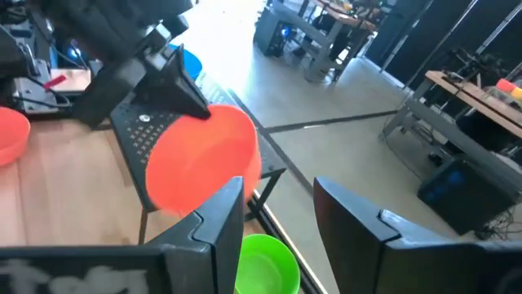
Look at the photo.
<question>How far do the arm's fingertips sit from the green bowl at (269, 274) (cm)? A rough figure will do. Write numbers in words.</question>
<answer>Forty centimetres</answer>
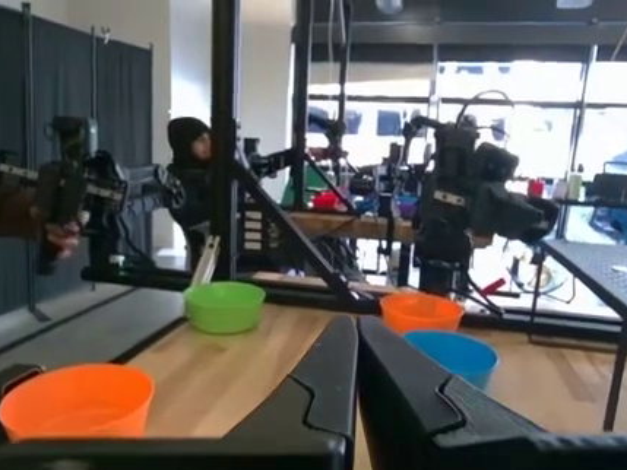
<question>How far do the arm's fingertips sit from the orange mini bowl at (84, 400) (cm)? A rough figure will do. Write numbers in words.</question>
<answer>Forty-two centimetres</answer>
